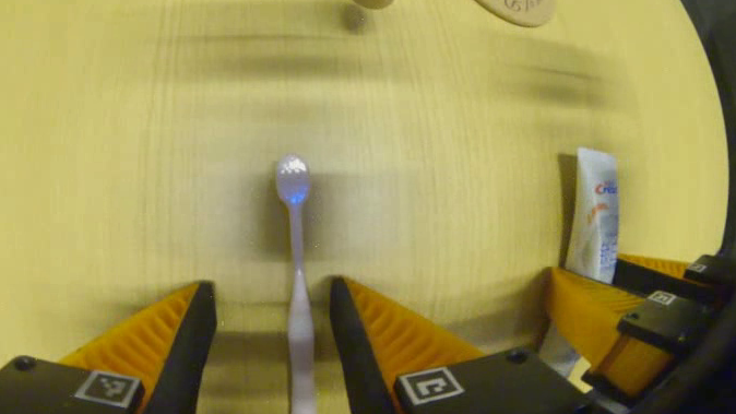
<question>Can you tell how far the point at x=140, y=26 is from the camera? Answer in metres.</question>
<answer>0.125 m.</answer>
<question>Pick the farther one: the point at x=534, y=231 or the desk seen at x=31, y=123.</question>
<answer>The point at x=534, y=231.</answer>
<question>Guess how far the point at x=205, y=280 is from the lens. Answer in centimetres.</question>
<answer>14.1 cm.</answer>
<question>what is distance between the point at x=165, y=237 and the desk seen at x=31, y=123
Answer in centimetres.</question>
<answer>10.5 cm.</answer>
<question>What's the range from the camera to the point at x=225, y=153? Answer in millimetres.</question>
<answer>142 mm.</answer>
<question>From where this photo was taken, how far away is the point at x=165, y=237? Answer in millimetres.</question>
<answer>135 mm.</answer>
